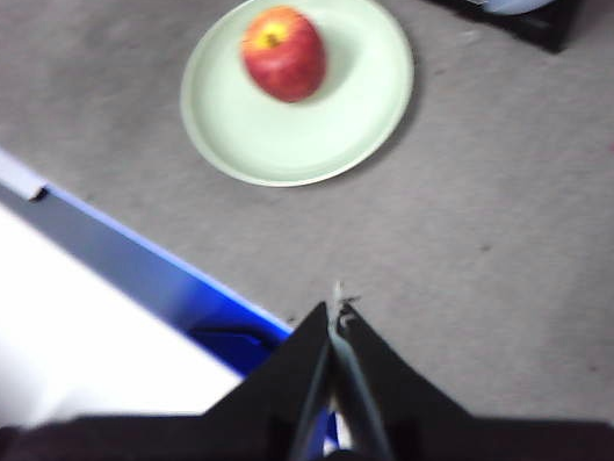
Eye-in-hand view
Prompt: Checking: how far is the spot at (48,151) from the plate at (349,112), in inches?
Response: 11.2 in

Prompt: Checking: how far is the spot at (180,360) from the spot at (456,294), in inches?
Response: 8.8 in

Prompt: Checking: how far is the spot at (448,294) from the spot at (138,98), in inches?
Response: 13.3 in

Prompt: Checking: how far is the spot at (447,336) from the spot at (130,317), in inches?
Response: 10.1 in

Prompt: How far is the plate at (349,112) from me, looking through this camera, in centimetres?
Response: 45.5 cm

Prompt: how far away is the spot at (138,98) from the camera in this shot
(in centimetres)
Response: 50.5 cm

